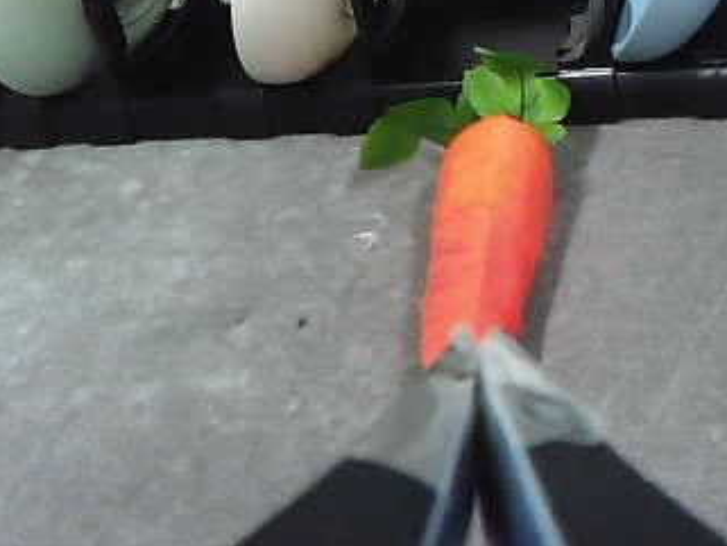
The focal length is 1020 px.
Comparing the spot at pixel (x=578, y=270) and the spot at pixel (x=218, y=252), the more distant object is the spot at pixel (x=218, y=252).
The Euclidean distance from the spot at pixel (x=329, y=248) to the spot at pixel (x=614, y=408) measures 13.9 cm.
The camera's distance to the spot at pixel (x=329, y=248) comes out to 38.8 cm.
